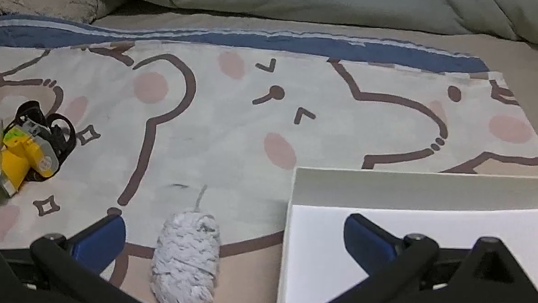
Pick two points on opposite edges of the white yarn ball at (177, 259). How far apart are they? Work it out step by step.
Actual size ~ 5.0 cm
Endpoints: (151, 258), (219, 262)
Size in the image = sqrt((219 - 151)**2 + (262 - 258)**2) = 68 px
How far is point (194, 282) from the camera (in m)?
0.220
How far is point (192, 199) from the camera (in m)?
0.305
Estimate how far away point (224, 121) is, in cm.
36.5
